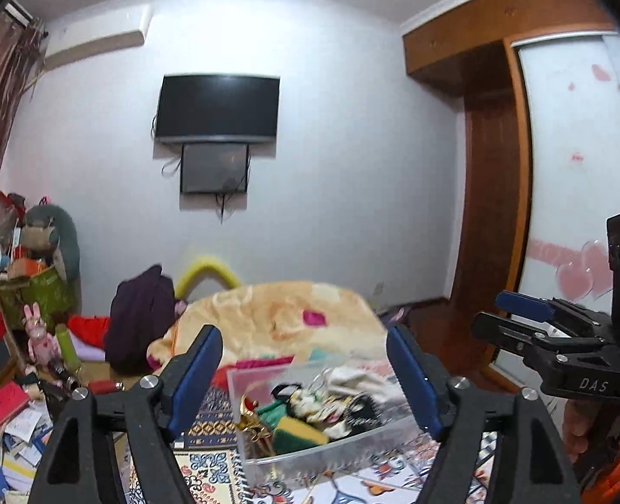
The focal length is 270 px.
1. Compare the depth of the spot at pixel (x=318, y=143) and the yellow-and-green sponge seen at (x=299, y=429); which is closer to the camera?
the yellow-and-green sponge seen at (x=299, y=429)
2. Compare the depth of the spot at pixel (x=229, y=356) and the peach blanket seen at (x=292, y=313); which is closer to the camera?
the spot at pixel (x=229, y=356)
3. Compare the depth of the spot at pixel (x=494, y=108) and the spot at pixel (x=358, y=310); which is closer to the camera?
the spot at pixel (x=358, y=310)
4. Compare the depth of the spot at pixel (x=232, y=132) and the spot at pixel (x=436, y=257); which is closer to the camera?
the spot at pixel (x=232, y=132)
5. what depth is the spot at pixel (x=184, y=76) at
Roughly is fine.
roughly 1182 mm
6. Distance, the yellow-and-green sponge seen at (x=299, y=429) to the peach blanket seen at (x=292, y=313)? Roughly is fine.
roughly 625 mm
